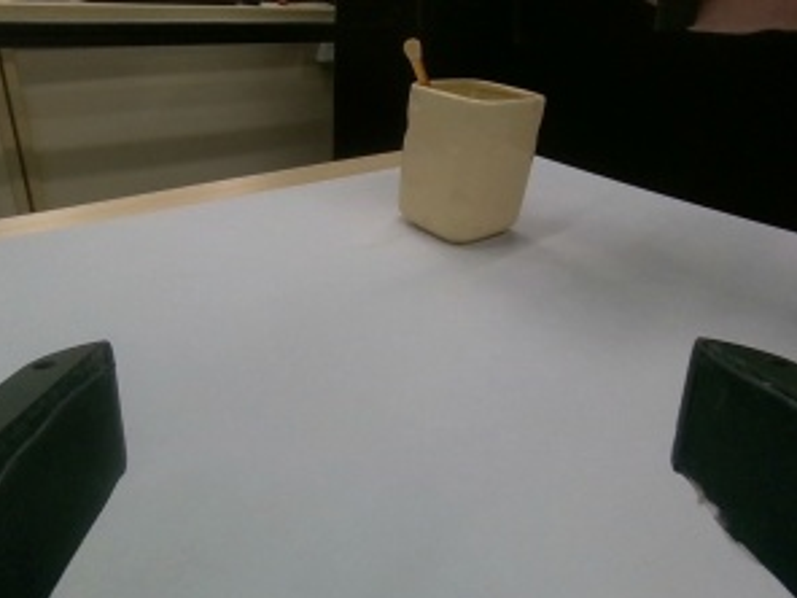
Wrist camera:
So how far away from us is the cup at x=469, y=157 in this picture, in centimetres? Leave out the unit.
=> 42.2
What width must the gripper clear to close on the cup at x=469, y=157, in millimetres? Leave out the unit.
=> 99
